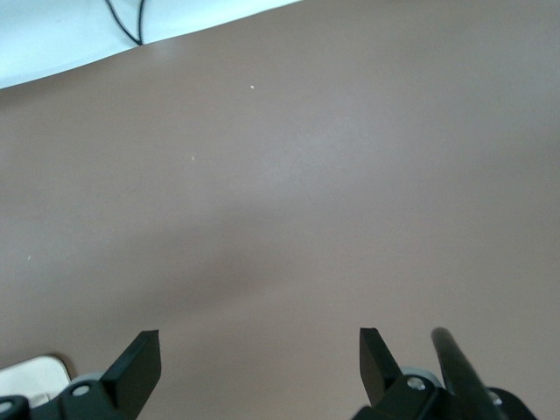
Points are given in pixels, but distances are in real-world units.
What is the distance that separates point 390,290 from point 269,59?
0.458 metres

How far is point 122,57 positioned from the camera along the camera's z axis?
1.823ft

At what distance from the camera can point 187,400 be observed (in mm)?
607

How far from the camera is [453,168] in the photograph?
1.970 feet

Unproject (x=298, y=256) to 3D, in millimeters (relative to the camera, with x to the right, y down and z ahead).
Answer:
(29, 80, 598)

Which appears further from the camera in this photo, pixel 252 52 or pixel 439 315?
pixel 439 315

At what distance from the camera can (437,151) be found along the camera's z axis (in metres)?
0.597

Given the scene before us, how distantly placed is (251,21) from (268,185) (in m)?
0.275

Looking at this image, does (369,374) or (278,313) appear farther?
(278,313)

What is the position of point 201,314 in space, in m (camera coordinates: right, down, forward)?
(-0.142, 0.182, 0.596)

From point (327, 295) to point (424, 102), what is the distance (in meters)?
0.380

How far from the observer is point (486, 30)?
58.4 cm

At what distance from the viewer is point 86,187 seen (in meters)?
0.568

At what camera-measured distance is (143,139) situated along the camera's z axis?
568 mm

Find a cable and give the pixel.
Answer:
(140, 38)

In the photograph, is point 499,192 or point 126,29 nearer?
point 126,29

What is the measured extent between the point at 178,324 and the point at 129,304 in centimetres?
9.1

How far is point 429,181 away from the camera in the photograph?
600 mm
